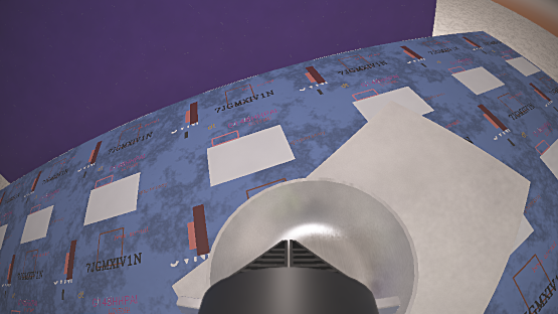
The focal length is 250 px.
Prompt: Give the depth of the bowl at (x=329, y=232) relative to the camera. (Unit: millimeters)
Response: The estimated depth of the bowl at (x=329, y=232) from the camera is 196 millimeters.

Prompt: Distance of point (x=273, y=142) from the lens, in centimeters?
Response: The distance between the lens and point (x=273, y=142) is 28.2 centimeters.

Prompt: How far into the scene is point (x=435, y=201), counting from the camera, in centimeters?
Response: Looking through the camera, point (x=435, y=201) is about 19.6 centimeters away.

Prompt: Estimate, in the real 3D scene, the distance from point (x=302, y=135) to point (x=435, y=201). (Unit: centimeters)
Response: The actual distance between point (x=302, y=135) and point (x=435, y=201) is close to 16.1 centimeters.

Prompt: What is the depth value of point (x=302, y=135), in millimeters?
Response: The depth of point (x=302, y=135) is 281 millimeters.

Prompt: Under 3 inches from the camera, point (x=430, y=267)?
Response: No.

